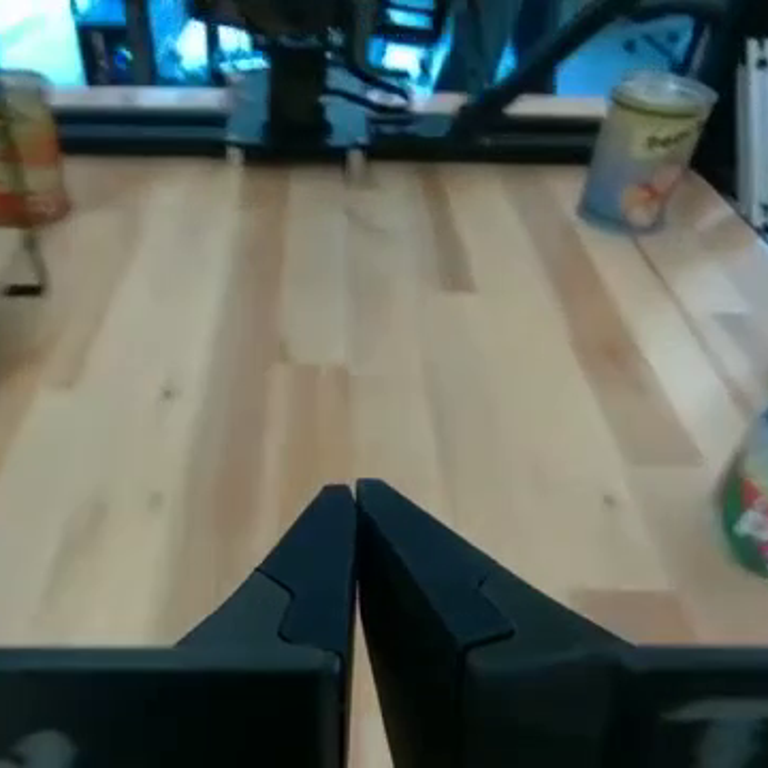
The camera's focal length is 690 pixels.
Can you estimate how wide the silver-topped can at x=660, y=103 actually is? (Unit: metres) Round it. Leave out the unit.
0.06
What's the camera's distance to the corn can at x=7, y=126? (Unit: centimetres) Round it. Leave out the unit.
47
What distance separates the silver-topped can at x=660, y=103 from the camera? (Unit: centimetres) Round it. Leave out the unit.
47
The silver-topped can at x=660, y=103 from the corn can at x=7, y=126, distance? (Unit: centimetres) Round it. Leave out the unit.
45
